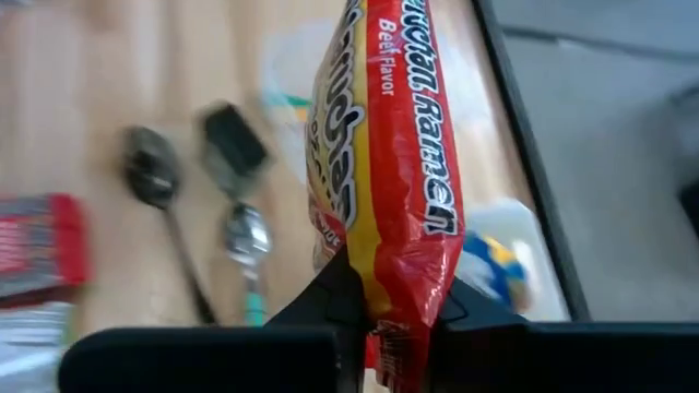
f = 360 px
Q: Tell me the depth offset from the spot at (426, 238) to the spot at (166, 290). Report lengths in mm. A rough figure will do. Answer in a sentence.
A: The spot at (166, 290) is 225mm farther back.
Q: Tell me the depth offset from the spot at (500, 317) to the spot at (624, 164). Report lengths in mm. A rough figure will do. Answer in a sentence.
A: The spot at (624, 164) is 1931mm farther back.
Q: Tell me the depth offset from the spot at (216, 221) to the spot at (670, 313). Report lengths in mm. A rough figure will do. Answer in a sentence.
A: The spot at (670, 313) is 1484mm farther back.
